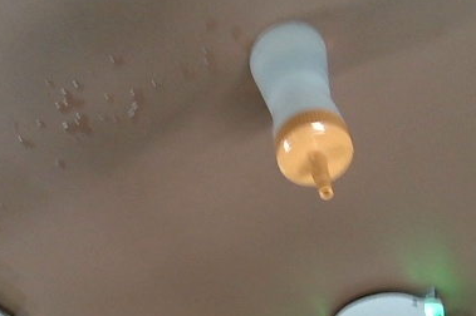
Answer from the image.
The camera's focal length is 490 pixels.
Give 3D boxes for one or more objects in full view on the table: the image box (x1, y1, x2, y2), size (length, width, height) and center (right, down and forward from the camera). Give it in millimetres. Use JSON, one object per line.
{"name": "clear bottle with orange cap", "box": [250, 23, 354, 199], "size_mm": [60, 54, 171], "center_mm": [49, -51, 397]}

